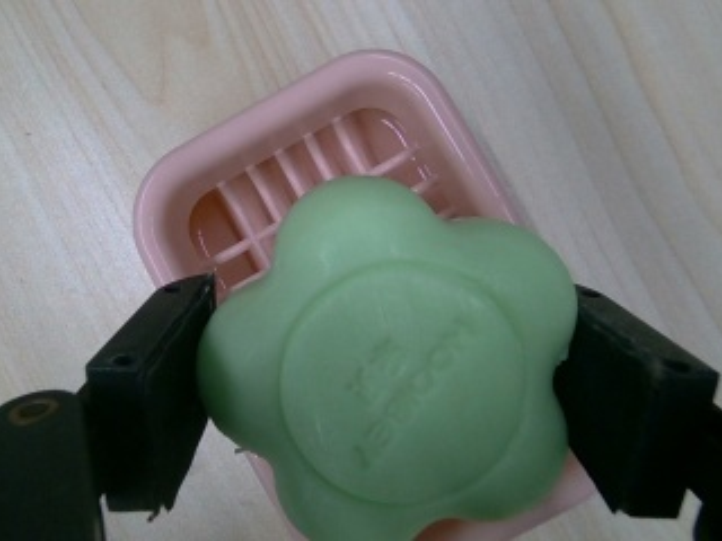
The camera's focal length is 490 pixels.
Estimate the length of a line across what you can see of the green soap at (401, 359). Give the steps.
Actual span ≈ 5.8 cm
Edge pixels: (199, 359), (560, 359)
Span in pixels = 560 − 199 = 361 px
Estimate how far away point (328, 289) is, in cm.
7.1
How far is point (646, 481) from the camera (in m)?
0.067
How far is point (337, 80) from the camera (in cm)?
12.0
